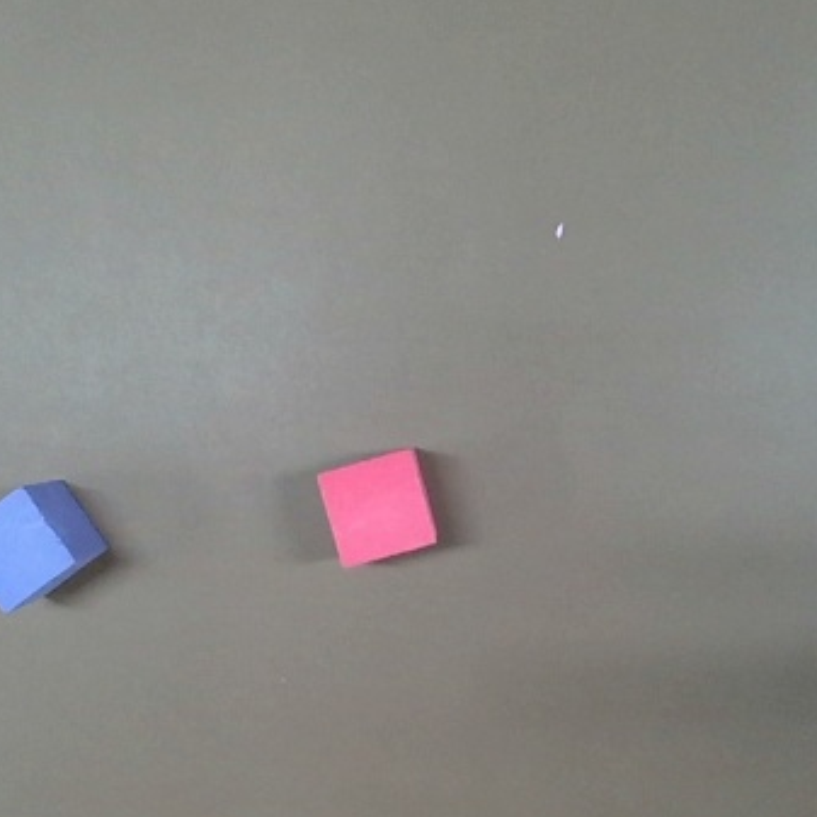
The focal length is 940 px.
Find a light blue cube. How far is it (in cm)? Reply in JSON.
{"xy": [35, 539], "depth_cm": 58.5}
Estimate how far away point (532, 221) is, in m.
0.60
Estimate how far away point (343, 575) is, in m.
0.64
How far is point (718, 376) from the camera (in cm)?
60.5
